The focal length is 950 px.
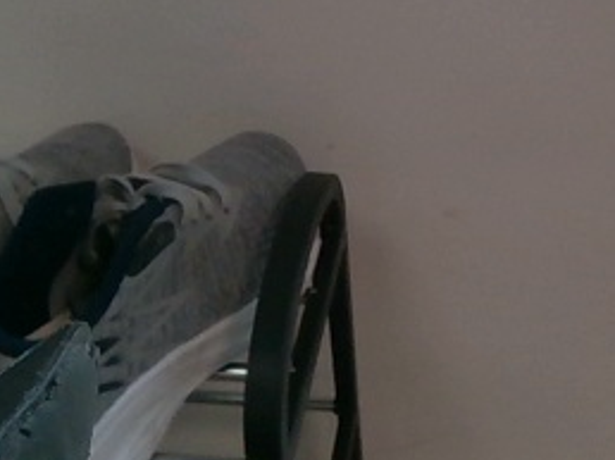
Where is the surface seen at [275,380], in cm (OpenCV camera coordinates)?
(-1.3, 6.5, 42.5)

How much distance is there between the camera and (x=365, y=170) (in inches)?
23.70

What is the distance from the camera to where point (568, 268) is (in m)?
0.629

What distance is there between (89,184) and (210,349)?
10.1 cm

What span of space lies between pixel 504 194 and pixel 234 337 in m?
0.206

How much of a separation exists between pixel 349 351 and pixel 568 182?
184 mm

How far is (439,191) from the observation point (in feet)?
1.985

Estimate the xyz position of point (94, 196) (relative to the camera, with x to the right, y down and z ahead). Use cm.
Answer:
(-9.8, -1.6, 45.4)

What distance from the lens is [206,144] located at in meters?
0.606

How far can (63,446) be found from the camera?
0.312 feet

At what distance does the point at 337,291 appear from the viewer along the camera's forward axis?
0.619 m

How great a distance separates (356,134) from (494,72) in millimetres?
94

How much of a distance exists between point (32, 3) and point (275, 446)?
0.995 ft

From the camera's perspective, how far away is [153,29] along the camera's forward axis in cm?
56.5

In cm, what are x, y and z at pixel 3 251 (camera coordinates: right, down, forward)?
(-13.6, 0.9, 44.7)

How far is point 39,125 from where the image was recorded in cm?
61.6

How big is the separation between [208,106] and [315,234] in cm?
14.4

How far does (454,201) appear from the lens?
0.607 meters
